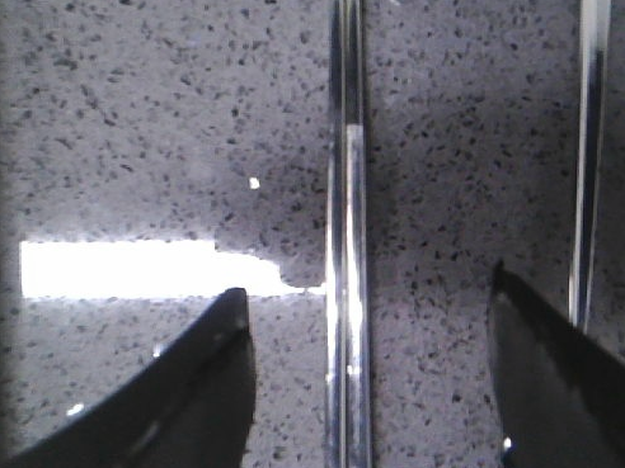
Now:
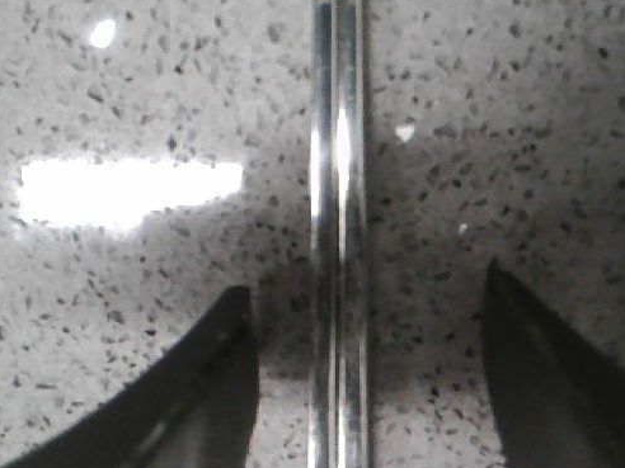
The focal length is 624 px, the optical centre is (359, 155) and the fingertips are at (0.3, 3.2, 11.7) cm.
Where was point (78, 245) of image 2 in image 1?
[167, 184]
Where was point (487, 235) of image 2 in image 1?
[446, 170]
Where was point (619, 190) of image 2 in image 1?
[531, 137]
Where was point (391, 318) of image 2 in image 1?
[383, 232]
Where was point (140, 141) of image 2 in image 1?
[213, 110]
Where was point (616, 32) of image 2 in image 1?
[521, 33]
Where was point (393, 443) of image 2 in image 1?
[386, 326]
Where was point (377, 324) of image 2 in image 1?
[373, 236]
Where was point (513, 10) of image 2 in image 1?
[456, 20]
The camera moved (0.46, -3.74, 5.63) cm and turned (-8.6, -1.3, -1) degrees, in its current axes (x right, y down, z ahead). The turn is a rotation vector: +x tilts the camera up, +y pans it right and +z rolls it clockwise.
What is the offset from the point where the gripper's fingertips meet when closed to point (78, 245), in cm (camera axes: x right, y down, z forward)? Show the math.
Match in image 1: (167, 184)
Lens distortion: small
Without the rotation = (167, 184) rotated by (8.6, 1.3, 1) degrees = (182, 87)
Disparity in y = 87 - 245 = -158 px
Pixels from centre = 87 - 155 = -68 px
Depth = (focal length * move down - pixels from centre * move ahead) / disparity = (624 * (-3.74) - (-68) * 5.63) / (-158) = (-2333.76 - (-382.84)) / (-158) = -1950.92 / (-158) = 12.3 cm
Right of the camera = (x - centre x) * depth / focal length = (78 - 359) * 12.3 / 624 = -5.5 cm
Down from the camera = (y - centre y) * depth / focal length = (245 - 155) * 12.3 / 624 = 1.8 cm
Offset = (right, down, depth) - fingertips = (-5.5, 1.8, 12.3) - (0.3, 3.2, 11.7) = (-5.8, -1.4, 0.6) cm
Would closing now pinch that exact spot? no
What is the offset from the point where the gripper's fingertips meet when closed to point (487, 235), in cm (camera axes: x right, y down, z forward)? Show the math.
Match in image 1: (446, 170)
Lens distortion: small
Without the rotation = (446, 170) rotated by (8.6, 1.3, 1) degrees = (462, 77)
Disparity in y = 77 - 235 = -158 px
Pixels from centre = 77 - 155 = -78 px
Depth = (focal length * move down - pixels from centre * move ahead) / disparity = (624 * (-3.74) - (-78) * 5.63) / (-158) = (-2333.76 - (-439.14)) / (-158) = -1894.62 / (-158) = 12.0 cm
Right of the camera = (x - centre x) * depth / focal length = (487 - 359) * 12.0 / 624 = 2.5 cm
Down from the camera = (y - centre y) * depth / focal length = (235 - 155) * 12.0 / 624 = 1.5 cm
Offset = (right, down, depth) - fingertips = (2.5, 1.5, 12.0) - (0.3, 3.2, 11.7) = (2.2, -1.7, 0.3) cm
Would closing now pinch that exact spot? maybe
